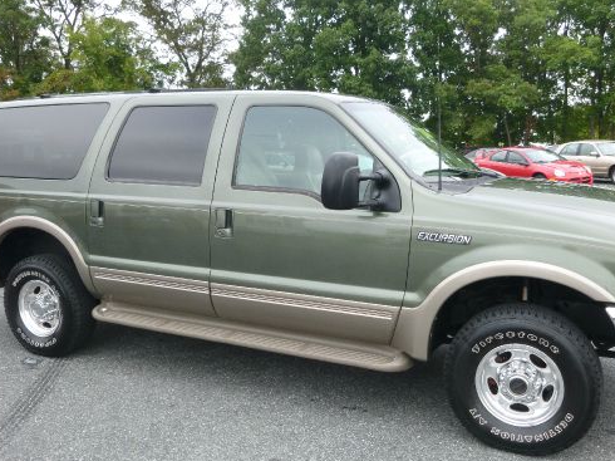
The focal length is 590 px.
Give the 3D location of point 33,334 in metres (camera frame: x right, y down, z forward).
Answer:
(-2.15, 0.82, 4.68)

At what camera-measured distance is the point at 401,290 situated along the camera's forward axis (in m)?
3.24

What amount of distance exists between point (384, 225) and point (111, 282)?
2.10 m

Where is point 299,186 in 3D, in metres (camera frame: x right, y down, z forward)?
(-0.05, -0.26, 3.54)

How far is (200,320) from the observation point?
4.01m

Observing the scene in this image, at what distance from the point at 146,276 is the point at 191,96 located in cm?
128

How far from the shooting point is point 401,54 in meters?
33.4

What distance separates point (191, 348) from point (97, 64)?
28116 millimetres

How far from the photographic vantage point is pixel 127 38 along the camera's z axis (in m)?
32.1

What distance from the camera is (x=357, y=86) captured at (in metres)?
32.2

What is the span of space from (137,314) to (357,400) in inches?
66.3

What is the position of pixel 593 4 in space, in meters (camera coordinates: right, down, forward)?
(16.49, -13.04, 33.68)

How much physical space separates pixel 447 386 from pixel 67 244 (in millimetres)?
2860

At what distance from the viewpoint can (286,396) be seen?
3.84 m

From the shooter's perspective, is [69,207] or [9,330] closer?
[69,207]

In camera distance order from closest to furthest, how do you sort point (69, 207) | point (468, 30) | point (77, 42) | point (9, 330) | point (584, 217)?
1. point (584, 217)
2. point (69, 207)
3. point (9, 330)
4. point (77, 42)
5. point (468, 30)

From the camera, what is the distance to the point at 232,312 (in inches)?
150

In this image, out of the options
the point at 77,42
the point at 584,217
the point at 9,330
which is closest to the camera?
the point at 584,217

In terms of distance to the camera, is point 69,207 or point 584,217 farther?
point 69,207

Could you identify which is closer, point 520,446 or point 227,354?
point 520,446

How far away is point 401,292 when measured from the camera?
127 inches

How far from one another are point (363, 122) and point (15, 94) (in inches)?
1553

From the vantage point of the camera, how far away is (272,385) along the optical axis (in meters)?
4.02
